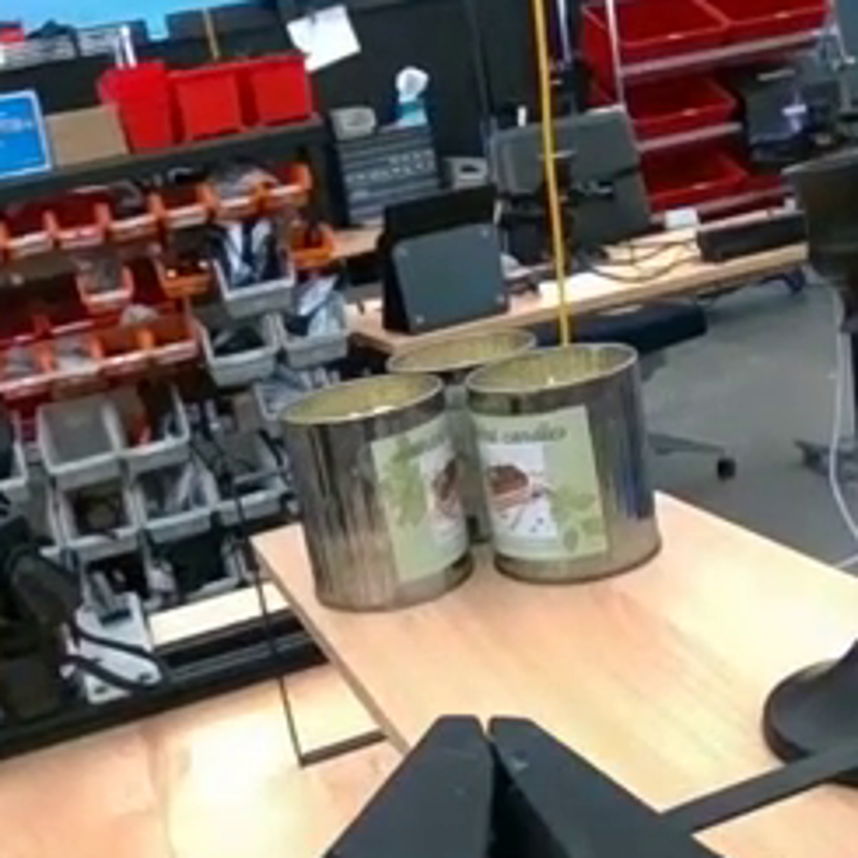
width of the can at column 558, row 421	7.3 cm.
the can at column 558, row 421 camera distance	47.6 cm.
